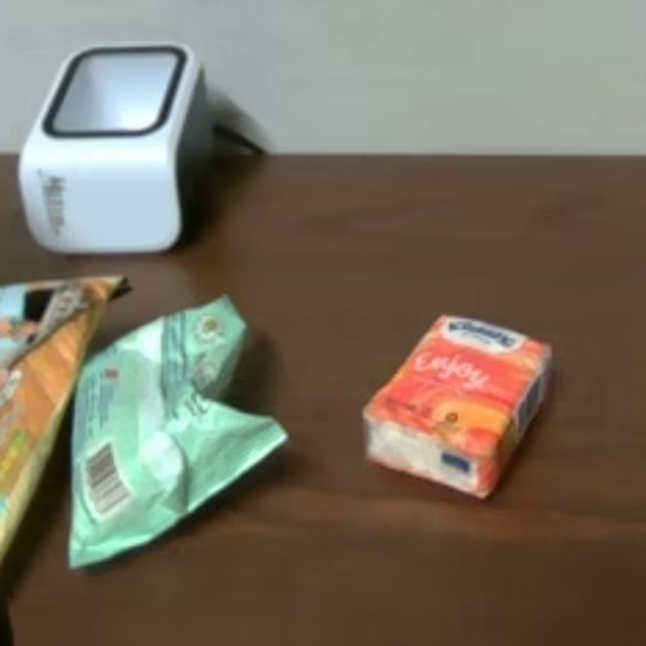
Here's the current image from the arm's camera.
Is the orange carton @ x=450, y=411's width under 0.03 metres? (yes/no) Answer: No.
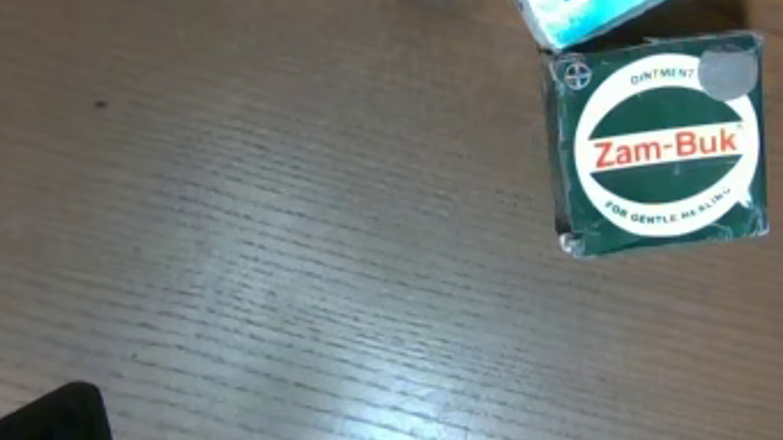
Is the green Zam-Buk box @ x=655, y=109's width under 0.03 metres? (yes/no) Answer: No.
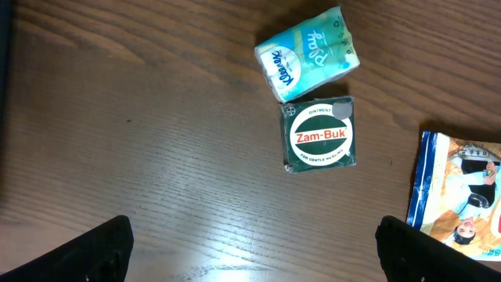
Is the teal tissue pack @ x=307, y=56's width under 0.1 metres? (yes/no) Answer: Yes.
